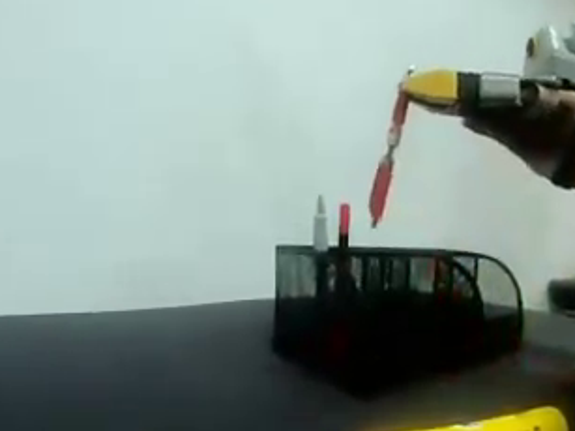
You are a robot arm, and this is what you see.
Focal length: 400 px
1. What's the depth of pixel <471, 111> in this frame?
30.0 cm
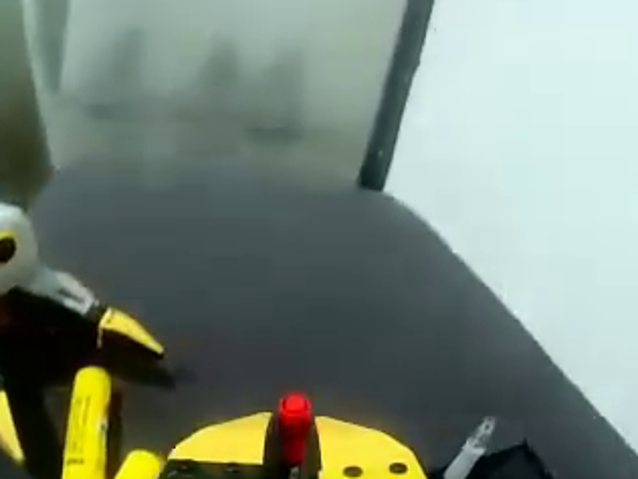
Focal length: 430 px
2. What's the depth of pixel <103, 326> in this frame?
29.7 cm
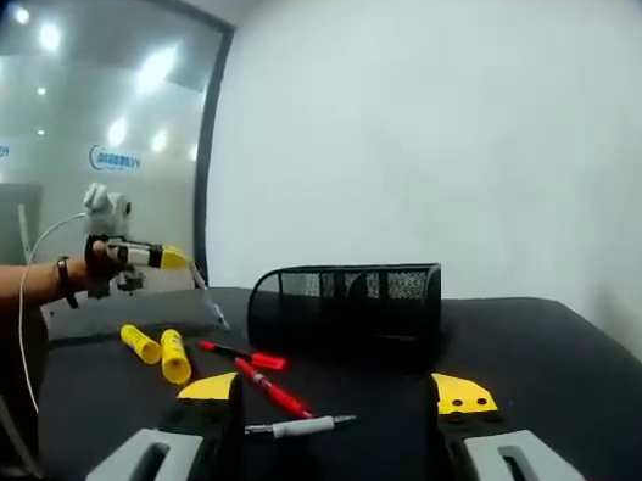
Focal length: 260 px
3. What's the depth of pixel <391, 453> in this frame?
10.4 cm
